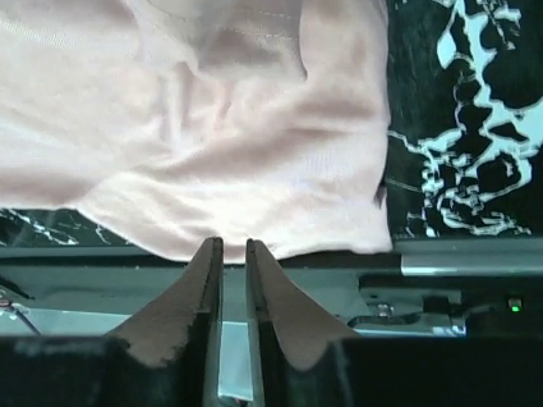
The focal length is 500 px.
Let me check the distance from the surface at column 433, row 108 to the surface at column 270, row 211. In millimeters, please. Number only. 123
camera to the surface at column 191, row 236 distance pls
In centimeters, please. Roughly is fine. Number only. 34
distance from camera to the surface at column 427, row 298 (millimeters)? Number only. 355
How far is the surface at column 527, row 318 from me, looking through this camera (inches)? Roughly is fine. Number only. 13
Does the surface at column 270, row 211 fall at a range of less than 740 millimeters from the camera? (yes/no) Yes.
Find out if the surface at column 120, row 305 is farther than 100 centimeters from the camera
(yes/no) No.
